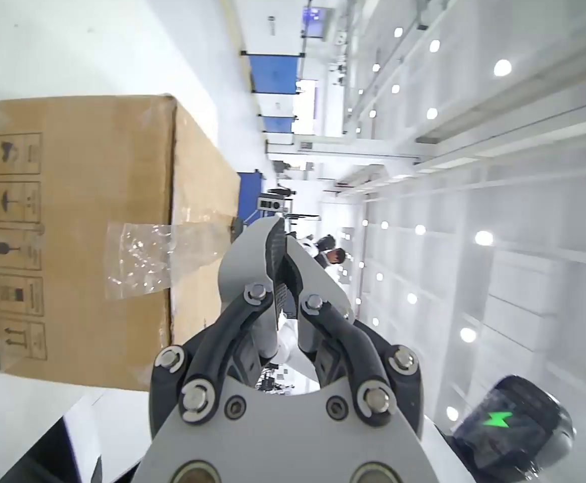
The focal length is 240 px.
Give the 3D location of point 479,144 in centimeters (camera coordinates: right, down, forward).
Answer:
(366.5, -191.5, 464.0)

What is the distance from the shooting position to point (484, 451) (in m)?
0.435

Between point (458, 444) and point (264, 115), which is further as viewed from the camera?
point (264, 115)

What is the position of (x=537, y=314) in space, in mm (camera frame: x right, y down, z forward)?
(3975, 1176, 3721)

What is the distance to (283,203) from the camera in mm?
565

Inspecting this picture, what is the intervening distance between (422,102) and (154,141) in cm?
705.2

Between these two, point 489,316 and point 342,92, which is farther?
point 342,92

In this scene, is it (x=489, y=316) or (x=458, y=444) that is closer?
(x=458, y=444)

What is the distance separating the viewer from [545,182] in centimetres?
363.5

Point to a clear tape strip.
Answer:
(140, 260)

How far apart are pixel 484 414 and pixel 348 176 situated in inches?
348.24

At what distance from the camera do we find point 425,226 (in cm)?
649.4

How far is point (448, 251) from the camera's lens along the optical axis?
5631 millimetres

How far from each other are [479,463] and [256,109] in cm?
708.8

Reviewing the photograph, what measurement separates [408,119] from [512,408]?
23.663ft

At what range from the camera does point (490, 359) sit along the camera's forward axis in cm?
456.5

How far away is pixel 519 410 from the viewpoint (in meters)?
0.446

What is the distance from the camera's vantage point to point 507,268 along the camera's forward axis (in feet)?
14.134
